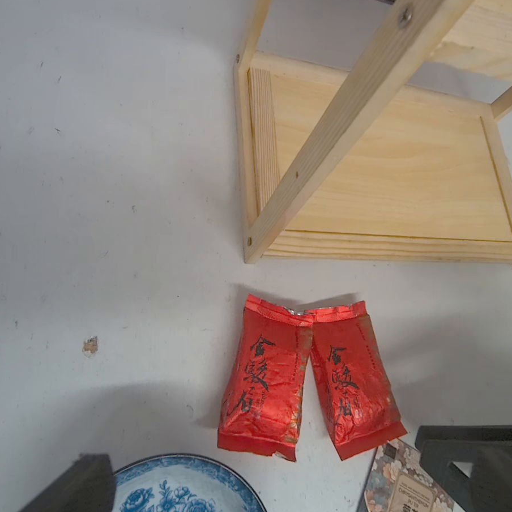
Work out the camera-relative left/right, up/down and forward/back move that takes the red pkt at (261, 400) to the spot where the blue patterned bowl at (182, 493) is. In mm, please.
Answer: left by 48, then down by 43, then back by 24
In terms of width, is the red pkt smaller than 100 millimetres?
Answer: Yes.
